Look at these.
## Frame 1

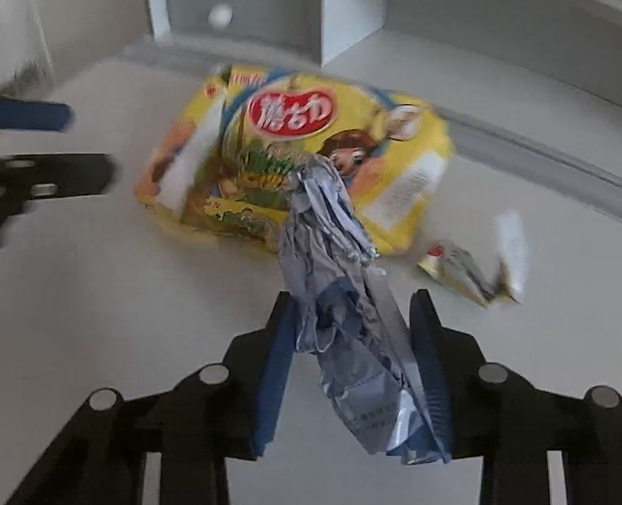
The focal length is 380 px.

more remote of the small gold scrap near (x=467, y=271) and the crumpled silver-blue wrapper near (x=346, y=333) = small gold scrap
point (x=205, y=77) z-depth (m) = 0.32
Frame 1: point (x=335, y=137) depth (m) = 0.18
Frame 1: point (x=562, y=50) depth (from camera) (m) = 0.30
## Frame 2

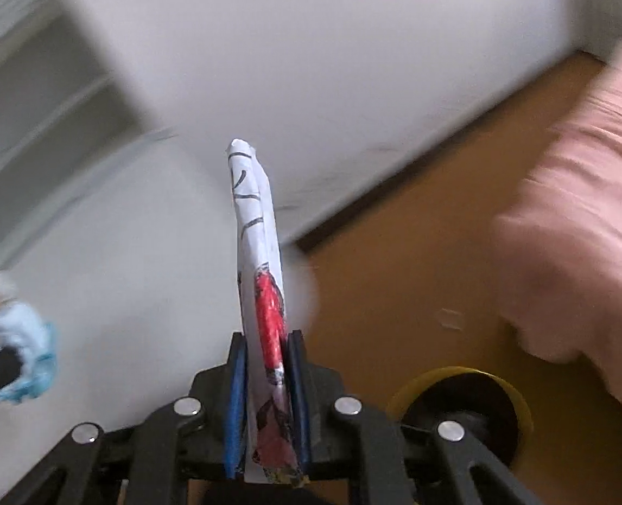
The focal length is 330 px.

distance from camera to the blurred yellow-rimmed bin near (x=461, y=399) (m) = 0.56
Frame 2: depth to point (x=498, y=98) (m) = 1.24
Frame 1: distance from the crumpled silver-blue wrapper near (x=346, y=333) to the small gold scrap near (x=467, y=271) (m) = 0.09
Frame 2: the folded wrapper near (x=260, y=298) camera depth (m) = 0.11
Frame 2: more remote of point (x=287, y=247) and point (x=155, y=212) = point (x=287, y=247)
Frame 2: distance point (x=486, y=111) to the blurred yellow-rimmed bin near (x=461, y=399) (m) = 1.22
